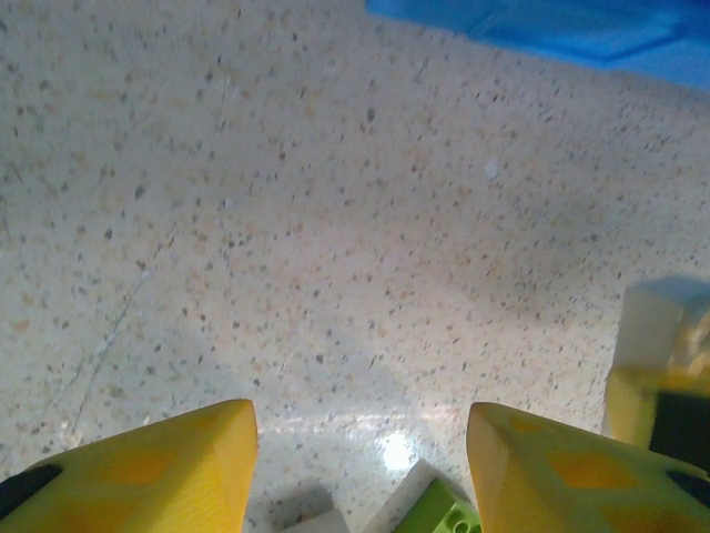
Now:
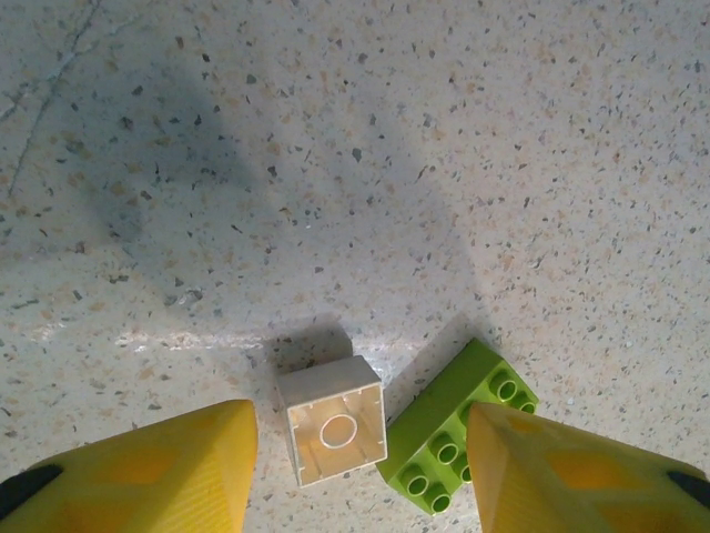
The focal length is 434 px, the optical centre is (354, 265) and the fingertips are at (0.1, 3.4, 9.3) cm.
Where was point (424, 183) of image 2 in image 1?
[376, 369]
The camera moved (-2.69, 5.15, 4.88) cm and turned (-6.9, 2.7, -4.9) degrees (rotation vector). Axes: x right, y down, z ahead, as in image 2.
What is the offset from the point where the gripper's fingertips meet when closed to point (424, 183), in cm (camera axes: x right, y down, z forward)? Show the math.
Match in image 1: (376, 369)
Lens distortion: small
With the camera's turn undone = (376, 369) rotated by (6.9, -2.7, 4.9) degrees = (349, 316)
Shift in y = 316 − 183 = 133 px
Pixels from centre = 316 − 265 = 51 px
Depth = (focal length × move down − pixels from centre × move ahead) / shift = (434 × 5.15 − 51 × 4.88) / 133 = (2235.1 − 248.88) / 133 = 1986.22 / 133 = 14.9 cm
Right of the camera = (x − centre x) × depth / focal length = (424 − 354) × 14.9 / 434 = 2.4 cm
Down from the camera = (y − centre y) × depth / focal length = (183 − 265) × 14.9 / 434 = -2.8 cm
Offset = (right, down, depth) − fingertips = (2.4, -2.8, 14.9) − (0.1, 3.4, 9.3) = (2.3, -6.2, 5.6) cm
Would closing now pinch that exact spot? no
